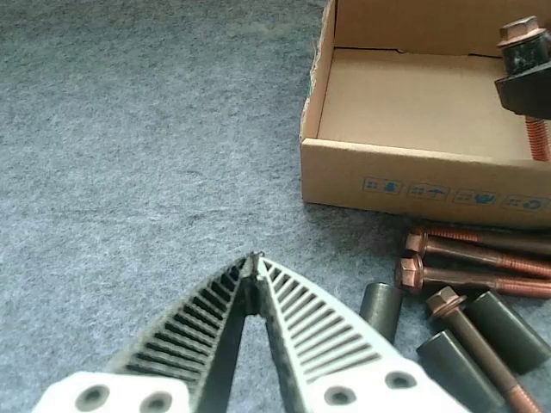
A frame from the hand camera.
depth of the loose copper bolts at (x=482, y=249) That's 0.197 m.
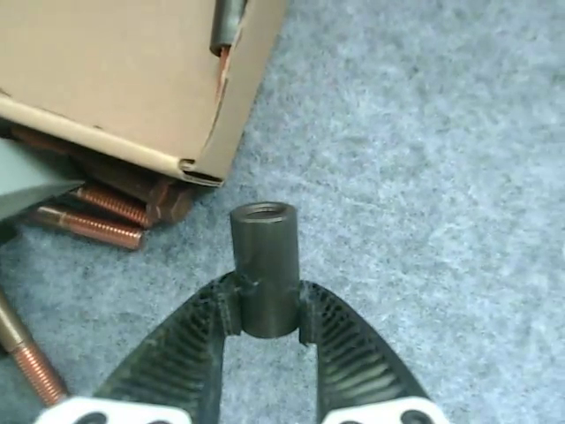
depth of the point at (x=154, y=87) That's 0.154 m.
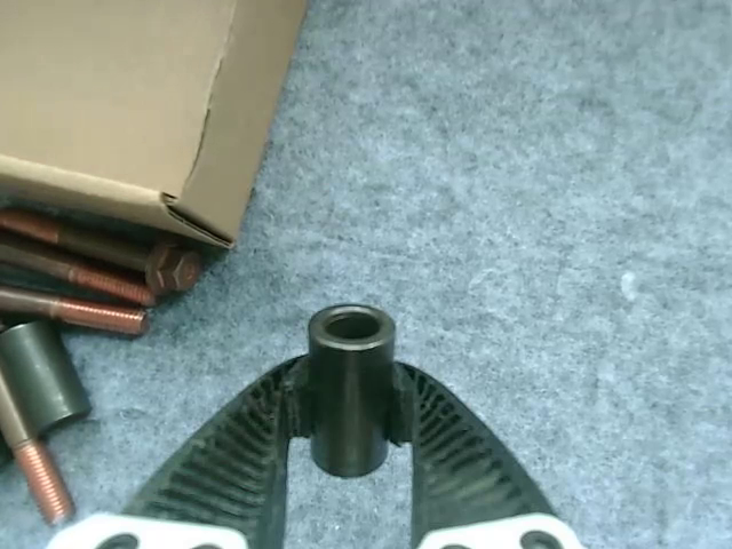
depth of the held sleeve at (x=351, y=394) That's 0.109 m.
